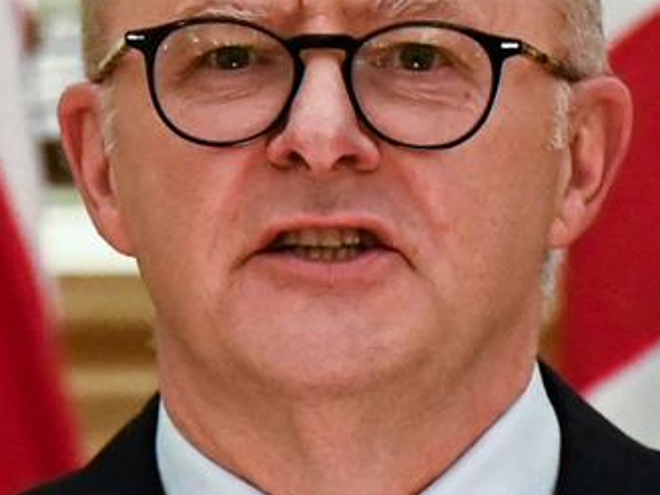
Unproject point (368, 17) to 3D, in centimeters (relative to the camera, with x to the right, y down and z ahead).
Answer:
(3, -20, 522)

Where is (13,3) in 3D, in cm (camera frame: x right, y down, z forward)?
(-43, -33, 818)

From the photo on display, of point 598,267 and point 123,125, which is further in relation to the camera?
point 598,267

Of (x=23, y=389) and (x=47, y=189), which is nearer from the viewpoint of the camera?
(x=23, y=389)

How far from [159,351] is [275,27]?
0.44 metres

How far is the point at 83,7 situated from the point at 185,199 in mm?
551

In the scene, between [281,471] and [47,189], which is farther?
[47,189]

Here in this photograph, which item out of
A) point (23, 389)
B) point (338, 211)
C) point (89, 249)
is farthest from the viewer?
point (89, 249)

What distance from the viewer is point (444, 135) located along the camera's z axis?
5.25m

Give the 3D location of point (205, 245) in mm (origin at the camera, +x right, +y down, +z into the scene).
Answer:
(-108, -2, 5273)

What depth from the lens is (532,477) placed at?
552 cm

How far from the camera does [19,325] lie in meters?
8.07

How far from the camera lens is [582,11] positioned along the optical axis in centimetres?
560

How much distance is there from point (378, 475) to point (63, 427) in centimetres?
277

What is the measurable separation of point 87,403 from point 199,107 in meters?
4.18

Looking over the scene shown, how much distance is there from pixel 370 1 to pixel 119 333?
169 inches

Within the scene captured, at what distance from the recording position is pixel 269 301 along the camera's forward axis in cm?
523

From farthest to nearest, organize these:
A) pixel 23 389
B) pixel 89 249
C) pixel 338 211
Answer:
pixel 89 249, pixel 23 389, pixel 338 211

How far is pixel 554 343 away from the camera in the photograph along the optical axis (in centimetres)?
909

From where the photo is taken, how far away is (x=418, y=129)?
520 cm

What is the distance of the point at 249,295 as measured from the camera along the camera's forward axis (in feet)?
17.2

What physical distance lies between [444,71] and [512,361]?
1.19ft

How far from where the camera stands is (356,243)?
17.1ft
